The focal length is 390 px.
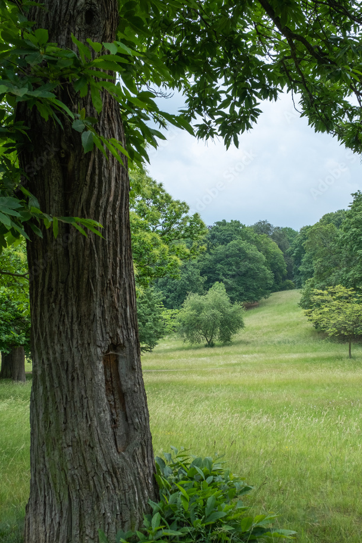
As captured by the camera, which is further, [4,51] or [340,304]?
[340,304]

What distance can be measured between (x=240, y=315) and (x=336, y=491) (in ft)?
127

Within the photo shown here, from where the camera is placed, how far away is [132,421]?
2.77 meters

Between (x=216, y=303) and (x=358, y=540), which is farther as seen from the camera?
(x=216, y=303)

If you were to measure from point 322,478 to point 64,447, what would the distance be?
10.7ft

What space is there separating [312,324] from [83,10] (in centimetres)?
4665

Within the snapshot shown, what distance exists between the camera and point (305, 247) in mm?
50827

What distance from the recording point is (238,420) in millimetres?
7508

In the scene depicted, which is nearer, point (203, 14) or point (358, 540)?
point (358, 540)

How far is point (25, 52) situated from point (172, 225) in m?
15.9

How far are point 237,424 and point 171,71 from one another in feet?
19.3

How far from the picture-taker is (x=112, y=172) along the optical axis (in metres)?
2.80

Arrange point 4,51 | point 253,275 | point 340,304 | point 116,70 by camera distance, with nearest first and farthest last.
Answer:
point 116,70 → point 4,51 → point 340,304 → point 253,275

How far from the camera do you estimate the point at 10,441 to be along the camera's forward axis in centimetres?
563

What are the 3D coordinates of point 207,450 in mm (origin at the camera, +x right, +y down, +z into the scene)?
(355, 2375, 5075)

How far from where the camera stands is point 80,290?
2681 millimetres

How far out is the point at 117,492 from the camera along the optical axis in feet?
8.52

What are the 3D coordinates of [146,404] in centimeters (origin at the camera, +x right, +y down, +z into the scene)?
(-26, 102, 294)

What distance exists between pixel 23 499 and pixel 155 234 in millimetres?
11559

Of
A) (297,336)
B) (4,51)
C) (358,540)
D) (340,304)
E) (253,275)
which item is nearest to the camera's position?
(4,51)

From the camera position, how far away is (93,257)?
271cm

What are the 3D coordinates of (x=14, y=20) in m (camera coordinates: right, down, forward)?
(-0.88, -1.31, 2.07)

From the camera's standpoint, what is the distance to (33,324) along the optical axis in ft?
9.03
